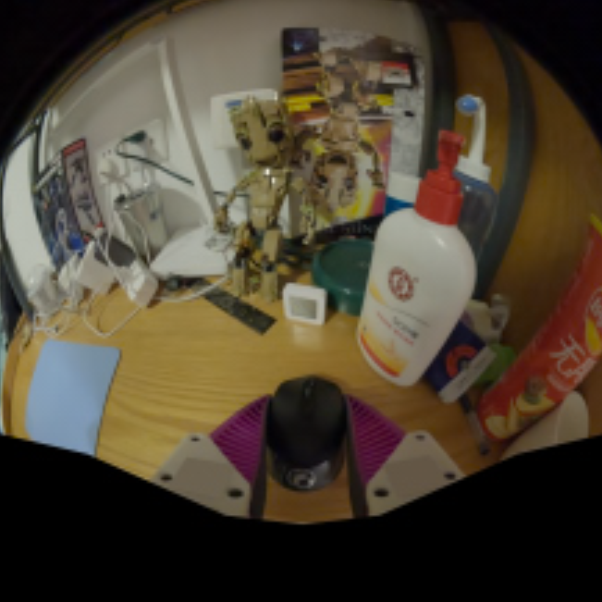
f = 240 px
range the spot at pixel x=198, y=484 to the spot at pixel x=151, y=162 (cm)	37.7
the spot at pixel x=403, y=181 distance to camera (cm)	25.3
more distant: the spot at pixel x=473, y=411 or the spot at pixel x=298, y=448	spot at pixel x=473, y=411
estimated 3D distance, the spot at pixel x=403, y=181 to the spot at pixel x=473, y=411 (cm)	26.9
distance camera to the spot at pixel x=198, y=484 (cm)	6.6
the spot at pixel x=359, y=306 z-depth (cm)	26.1
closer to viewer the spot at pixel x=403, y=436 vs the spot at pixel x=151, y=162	spot at pixel x=403, y=436
